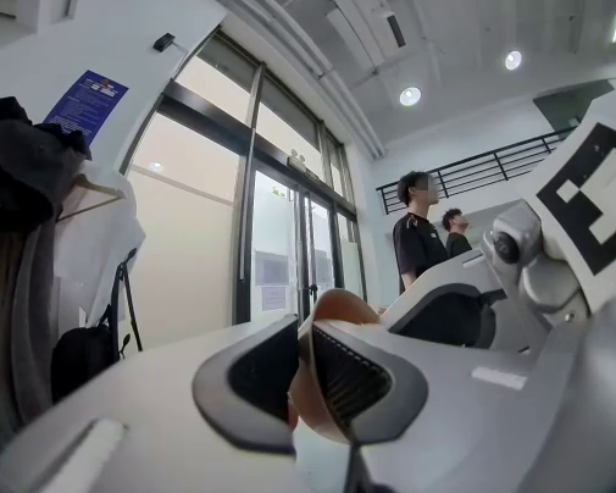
(1) Can you tell how far the notices near [272, 273] is from the camera? (in centimeters) Just the number.
Solution: 169
(2) Determine the additional camera distance of pixel [332, 256] over pixel [261, 178]. (in centimeters) Just the number.
Solution: 89
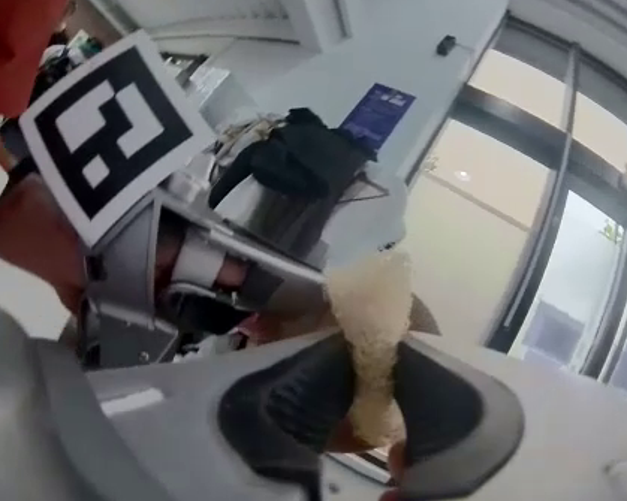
(3) Can you tell how far pixel [356, 241] is from the camera? (in centimeters) Just the number.
Solution: 79
(4) Determine the additional camera distance of pixel [463, 75] over pixel [555, 256]. (in centimeters) Just the number.
Solution: 15
